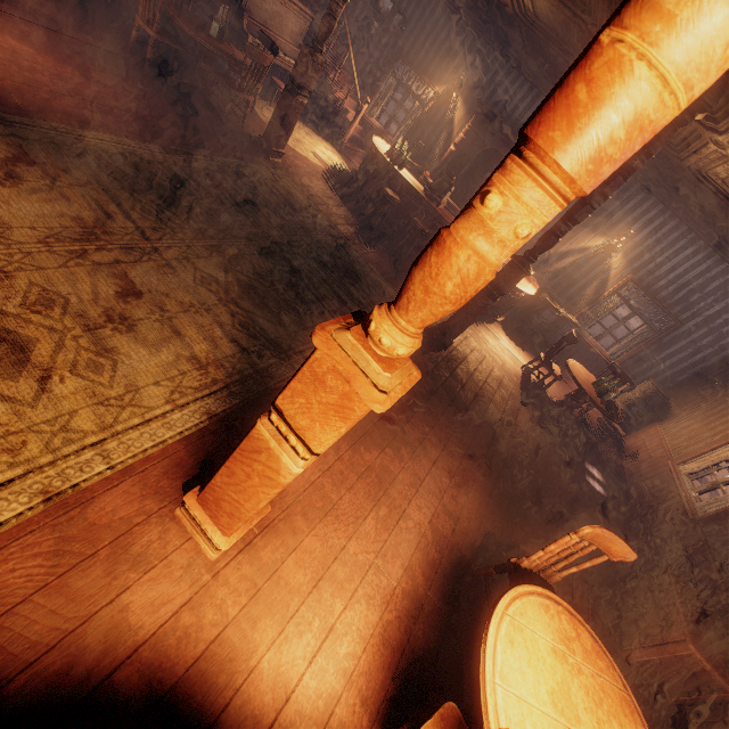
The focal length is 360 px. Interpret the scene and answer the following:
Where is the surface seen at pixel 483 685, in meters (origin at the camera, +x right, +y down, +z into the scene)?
(0.58, 1.57, 1.78)

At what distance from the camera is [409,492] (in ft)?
11.1

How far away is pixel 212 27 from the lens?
588cm

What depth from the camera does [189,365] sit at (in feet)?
9.16

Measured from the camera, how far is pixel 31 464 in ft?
6.16

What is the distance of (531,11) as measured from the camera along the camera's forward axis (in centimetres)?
555

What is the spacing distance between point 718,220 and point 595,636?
7.87 metres

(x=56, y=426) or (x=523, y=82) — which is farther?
(x=523, y=82)

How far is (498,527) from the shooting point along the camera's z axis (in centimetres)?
385

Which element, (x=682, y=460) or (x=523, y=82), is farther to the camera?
(x=523, y=82)

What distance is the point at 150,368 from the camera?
2590mm

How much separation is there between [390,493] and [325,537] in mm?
811

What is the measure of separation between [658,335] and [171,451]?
10.2 meters

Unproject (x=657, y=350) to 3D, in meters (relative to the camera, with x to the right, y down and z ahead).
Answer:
(6.96, -0.34, 8.65)

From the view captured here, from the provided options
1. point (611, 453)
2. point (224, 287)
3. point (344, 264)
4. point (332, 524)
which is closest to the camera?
point (332, 524)

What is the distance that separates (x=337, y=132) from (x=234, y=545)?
10076mm

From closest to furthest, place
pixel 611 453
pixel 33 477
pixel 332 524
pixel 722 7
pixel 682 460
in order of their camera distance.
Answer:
pixel 722 7, pixel 33 477, pixel 332 524, pixel 682 460, pixel 611 453

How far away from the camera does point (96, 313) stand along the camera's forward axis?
8.54 feet

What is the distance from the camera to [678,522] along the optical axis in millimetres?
5438

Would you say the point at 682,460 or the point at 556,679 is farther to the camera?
the point at 682,460

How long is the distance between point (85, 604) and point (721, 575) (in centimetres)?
640

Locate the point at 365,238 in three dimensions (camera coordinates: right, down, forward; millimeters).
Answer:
(11, -2336, 6766)

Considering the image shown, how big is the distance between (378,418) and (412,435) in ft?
1.52
